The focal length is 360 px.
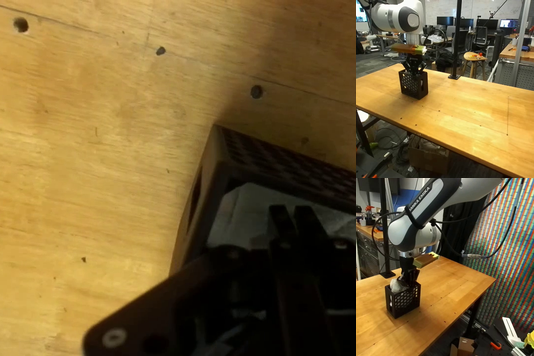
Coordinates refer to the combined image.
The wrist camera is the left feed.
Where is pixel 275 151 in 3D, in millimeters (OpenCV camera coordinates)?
(61, -17, 221)

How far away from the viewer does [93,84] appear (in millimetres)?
256

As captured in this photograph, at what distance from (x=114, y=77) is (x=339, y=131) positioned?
16.2 cm

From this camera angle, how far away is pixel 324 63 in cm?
23.7

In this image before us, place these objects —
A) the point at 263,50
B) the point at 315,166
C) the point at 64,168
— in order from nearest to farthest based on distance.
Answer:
the point at 315,166 < the point at 263,50 < the point at 64,168

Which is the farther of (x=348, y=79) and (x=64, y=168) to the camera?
(x=64, y=168)

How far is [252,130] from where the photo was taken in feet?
0.83

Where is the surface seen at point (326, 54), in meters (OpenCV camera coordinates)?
(0.100, -0.084, 0.235)

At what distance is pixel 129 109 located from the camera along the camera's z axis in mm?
258

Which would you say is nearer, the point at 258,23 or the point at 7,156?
the point at 258,23

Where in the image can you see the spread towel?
(249, 210)

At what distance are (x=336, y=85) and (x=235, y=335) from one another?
19.1cm

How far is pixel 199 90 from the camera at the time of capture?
25.0 cm

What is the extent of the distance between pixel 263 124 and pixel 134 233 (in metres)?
0.13

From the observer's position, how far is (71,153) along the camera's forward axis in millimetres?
270

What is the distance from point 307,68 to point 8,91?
0.666 feet

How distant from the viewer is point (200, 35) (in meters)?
0.24

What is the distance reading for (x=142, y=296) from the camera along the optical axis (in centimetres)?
10.2
